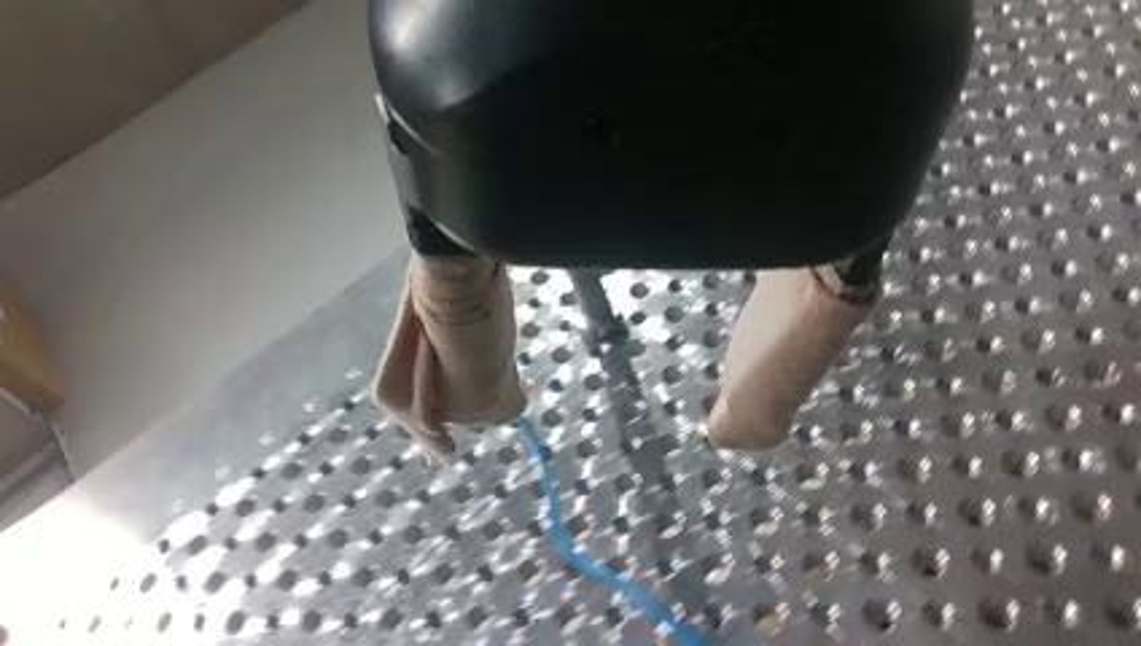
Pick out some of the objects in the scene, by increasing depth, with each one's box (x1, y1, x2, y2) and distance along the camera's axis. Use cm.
- blue cord: [517, 417, 708, 646], 25.6 cm
- brown cardboard box: [0, 280, 65, 415], 141.5 cm

